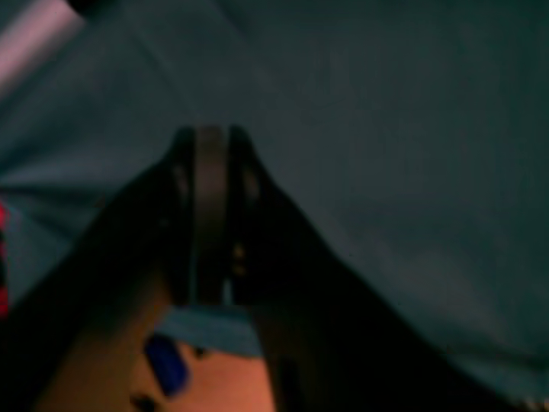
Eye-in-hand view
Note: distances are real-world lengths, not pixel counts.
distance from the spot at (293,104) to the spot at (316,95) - 0.009 meters
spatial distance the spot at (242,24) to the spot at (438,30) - 0.069 meters
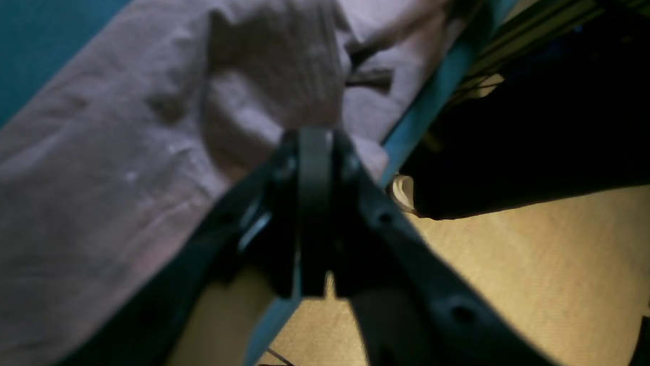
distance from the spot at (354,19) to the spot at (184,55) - 0.103 meters
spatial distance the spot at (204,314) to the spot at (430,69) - 0.248 meters
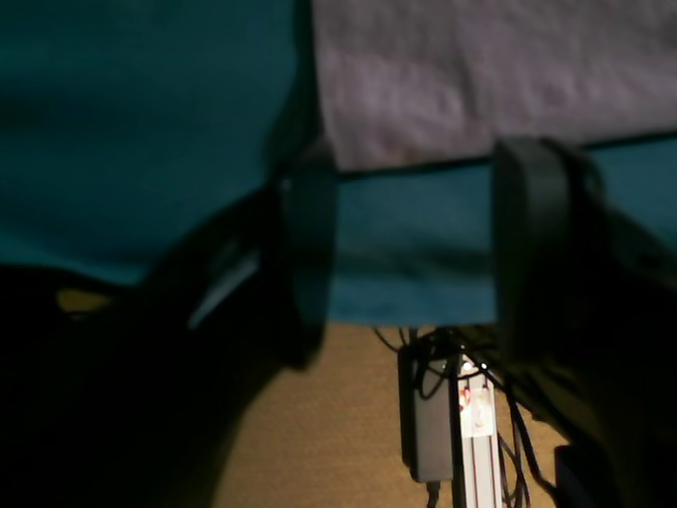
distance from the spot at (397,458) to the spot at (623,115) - 0.820 meters
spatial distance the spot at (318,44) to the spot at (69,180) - 0.097 meters
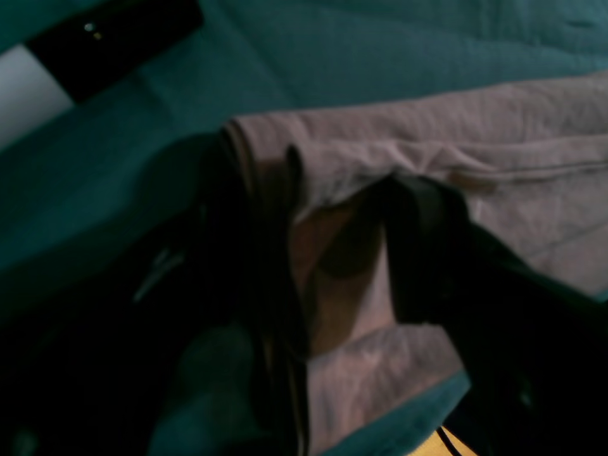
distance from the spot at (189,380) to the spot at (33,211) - 0.067 meters
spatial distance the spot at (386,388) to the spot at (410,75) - 0.123 meters
